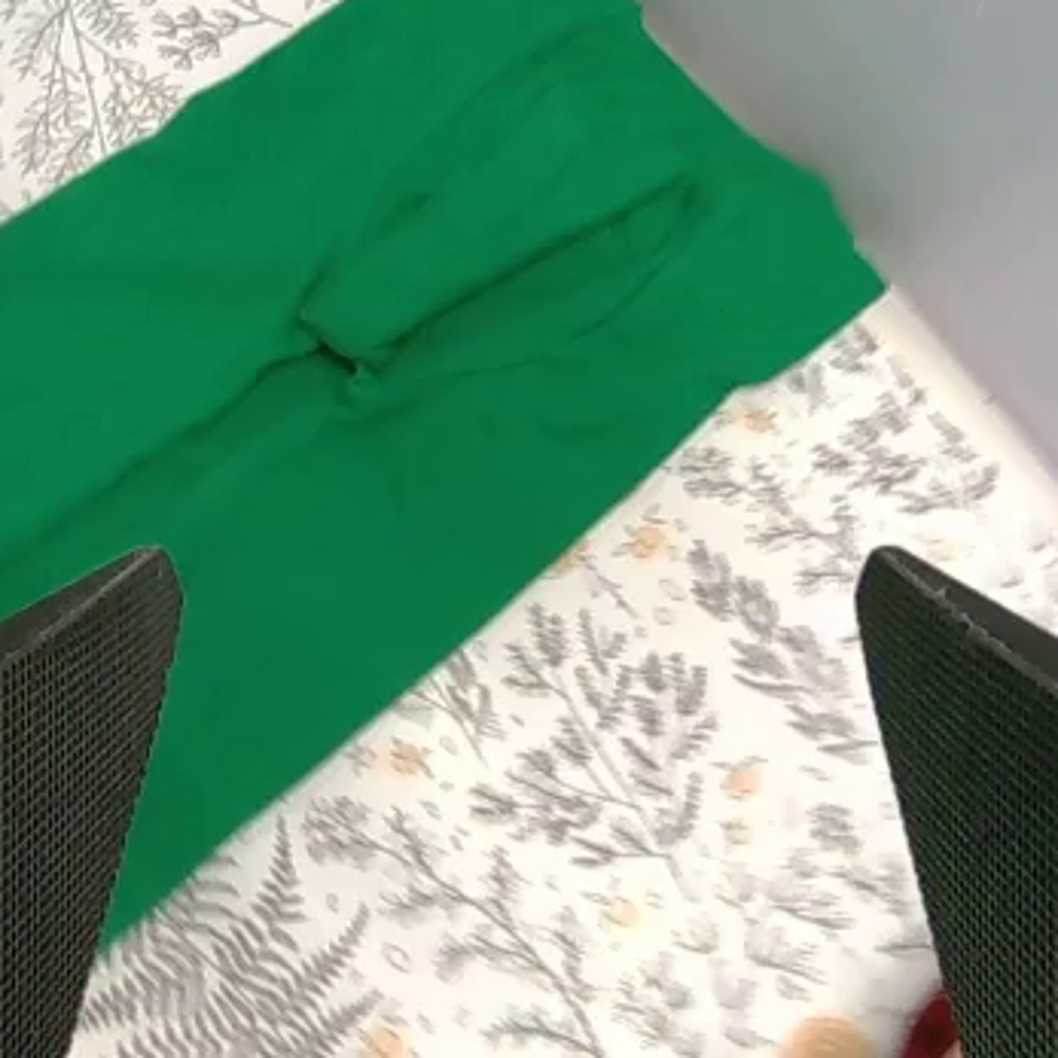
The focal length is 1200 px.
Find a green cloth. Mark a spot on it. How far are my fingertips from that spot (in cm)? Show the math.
Where the fingertips would meet: pixel (514, 573), depth ≈ 14.9 cm
Green cloth: pixel (364, 330), depth ≈ 46.0 cm
Ahead = object depth - fingertip depth = 46.0 - 14.9 = 31.1 cm
Right of the fingertips ≈ -6.0 cm
Down from the fingertips ≈ -5.3 cm
Total distance = sqrt(ahead^2 + right^2 + down^2) = sqrt(31.1^2 + (-6.0)^2 + (-5.3)^2) = 32.1 cm
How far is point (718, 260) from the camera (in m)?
0.506
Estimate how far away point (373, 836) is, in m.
0.427
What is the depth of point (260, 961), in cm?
40.7
